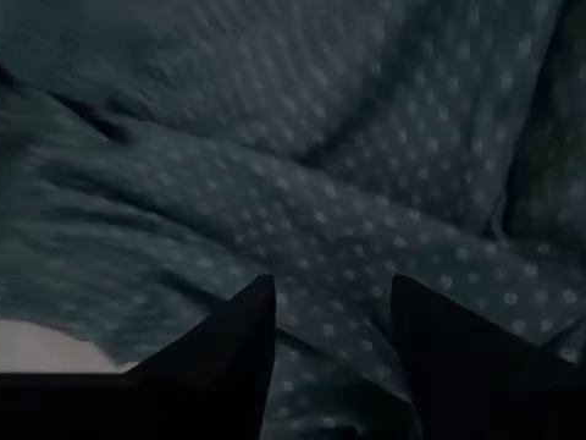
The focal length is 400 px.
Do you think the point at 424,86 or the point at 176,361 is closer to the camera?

The point at 176,361.

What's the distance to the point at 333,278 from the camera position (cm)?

17.3 cm.

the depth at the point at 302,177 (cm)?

17.3 cm.

